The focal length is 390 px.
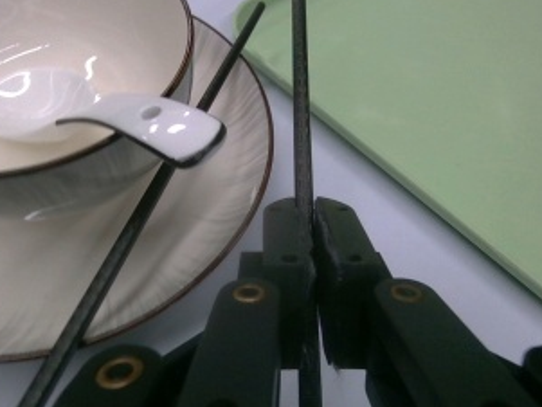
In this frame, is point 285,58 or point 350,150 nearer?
point 350,150

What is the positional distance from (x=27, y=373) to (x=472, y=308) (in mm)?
188

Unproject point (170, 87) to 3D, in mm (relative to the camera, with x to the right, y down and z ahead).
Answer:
(-32, -37, 123)

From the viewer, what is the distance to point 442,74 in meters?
0.245

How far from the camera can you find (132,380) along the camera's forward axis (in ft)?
0.177

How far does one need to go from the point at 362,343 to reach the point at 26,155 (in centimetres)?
14.9

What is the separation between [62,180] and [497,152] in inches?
8.64

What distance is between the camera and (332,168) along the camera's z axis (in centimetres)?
20.4

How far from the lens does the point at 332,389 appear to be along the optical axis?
15.2 centimetres

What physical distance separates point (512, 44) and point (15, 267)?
323mm

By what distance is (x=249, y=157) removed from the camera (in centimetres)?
17.3

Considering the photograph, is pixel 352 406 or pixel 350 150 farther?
pixel 350 150

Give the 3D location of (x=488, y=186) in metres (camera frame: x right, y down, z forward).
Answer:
(0.116, -0.009, 0.209)

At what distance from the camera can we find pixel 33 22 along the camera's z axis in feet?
0.526

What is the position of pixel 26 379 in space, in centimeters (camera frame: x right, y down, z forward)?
(-9.2, 6.6, 14.3)

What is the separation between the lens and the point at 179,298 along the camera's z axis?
13.2 cm

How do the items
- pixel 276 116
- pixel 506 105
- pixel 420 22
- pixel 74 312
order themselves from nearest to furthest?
pixel 74 312 < pixel 276 116 < pixel 506 105 < pixel 420 22

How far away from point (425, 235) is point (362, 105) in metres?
0.082

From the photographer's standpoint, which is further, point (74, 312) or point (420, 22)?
point (420, 22)

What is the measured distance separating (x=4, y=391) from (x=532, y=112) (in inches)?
11.96

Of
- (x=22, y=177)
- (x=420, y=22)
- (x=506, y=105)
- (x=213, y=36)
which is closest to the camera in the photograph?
(x=22, y=177)

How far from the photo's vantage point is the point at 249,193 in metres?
0.161

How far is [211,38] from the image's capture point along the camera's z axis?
0.642ft
